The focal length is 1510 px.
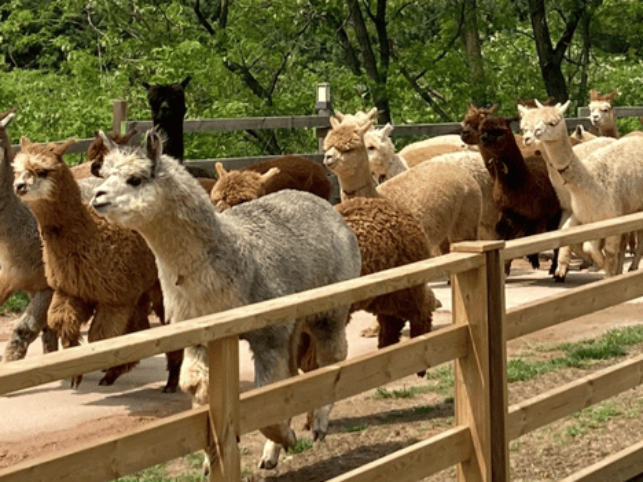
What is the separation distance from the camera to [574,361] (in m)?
10.4

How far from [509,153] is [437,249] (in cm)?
147

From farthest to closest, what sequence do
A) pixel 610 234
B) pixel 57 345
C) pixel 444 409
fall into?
pixel 57 345 → pixel 444 409 → pixel 610 234

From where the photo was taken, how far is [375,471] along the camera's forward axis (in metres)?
5.31

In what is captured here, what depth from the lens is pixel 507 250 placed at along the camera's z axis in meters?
6.00

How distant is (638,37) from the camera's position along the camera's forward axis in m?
30.4

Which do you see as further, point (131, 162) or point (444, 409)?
point (444, 409)

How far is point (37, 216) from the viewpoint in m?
9.65

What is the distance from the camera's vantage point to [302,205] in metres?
8.37

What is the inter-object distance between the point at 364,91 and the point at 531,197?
35.8 ft

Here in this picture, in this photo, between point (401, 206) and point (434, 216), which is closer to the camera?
point (401, 206)

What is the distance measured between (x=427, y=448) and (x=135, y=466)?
5.30 feet

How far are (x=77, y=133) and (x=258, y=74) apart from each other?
7660mm

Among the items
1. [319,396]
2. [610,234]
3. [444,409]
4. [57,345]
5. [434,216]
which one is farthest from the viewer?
[434,216]

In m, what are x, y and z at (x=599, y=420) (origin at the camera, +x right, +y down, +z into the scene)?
(1.59, 1.03, 8.65)

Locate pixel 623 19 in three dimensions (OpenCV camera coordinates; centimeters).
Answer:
(587, -431, 2954)

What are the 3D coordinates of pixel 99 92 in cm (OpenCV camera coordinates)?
(-380, -254, 2574)

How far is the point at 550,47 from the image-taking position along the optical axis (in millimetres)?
27586

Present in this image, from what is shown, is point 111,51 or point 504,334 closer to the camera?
point 504,334

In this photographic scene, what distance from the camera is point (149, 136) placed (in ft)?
24.1

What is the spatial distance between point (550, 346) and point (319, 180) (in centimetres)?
332

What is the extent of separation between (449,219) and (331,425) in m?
5.06

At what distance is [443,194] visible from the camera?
13526 millimetres
